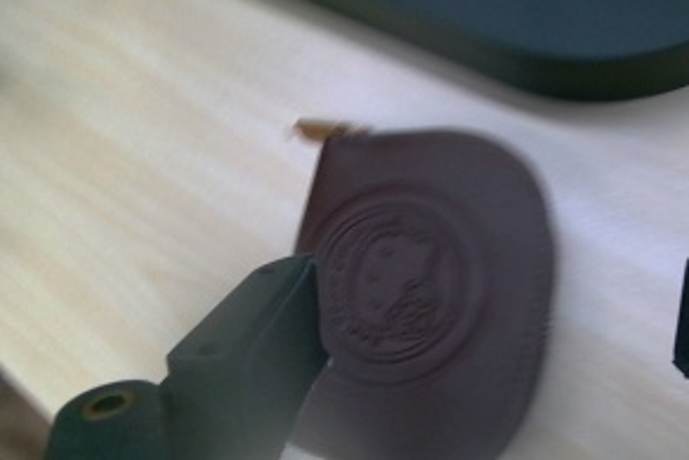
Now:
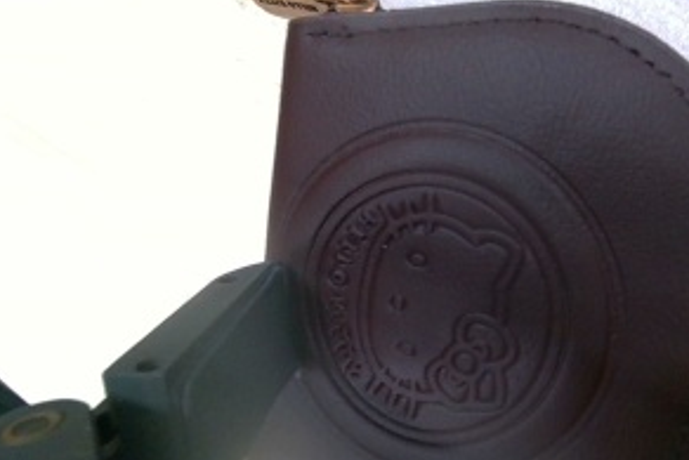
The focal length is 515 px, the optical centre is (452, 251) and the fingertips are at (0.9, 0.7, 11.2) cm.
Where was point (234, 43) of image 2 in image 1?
[281, 165]
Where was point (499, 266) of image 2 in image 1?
[430, 253]
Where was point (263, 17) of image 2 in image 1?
[302, 152]
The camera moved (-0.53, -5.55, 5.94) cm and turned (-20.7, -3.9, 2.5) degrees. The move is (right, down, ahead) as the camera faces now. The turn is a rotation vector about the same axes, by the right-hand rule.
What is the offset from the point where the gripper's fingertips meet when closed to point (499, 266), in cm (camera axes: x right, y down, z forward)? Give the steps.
Match in image 1: (430, 253)
Lens distortion: small
With the camera's turn undone = (430, 253) rotated by (20.7, 3.9, -2.5) degrees = (461, 59)
Shift in y = 59 - 266 = -207 px
Pixels from centre = 59 - 251 = -192 px
Depth = (focal length * move down - pixels from centre * move ahead) / shift = (515 * (-5.55) - (-192) * 5.94) / (-207) = (-2858.25 - (-1140.48)) / (-207) = -1717.77 / (-207) = 8.3 cm
Right of the camera = (x - centre x) * depth / focal length = (499 - 452) * 8.3 / 515 = 0.8 cm
Down from the camera = (y - centre y) * depth / focal length = (266 - 251) * 8.3 / 515 = 0.2 cm
From the fingertips = (right, down, depth) - fingertips = (0.8, 0.2, 8.3) - (0.9, 0.7, 11.2) = (-0.1, -0.5, -2.9) cm
Would closing now pinch that exact spot? maybe
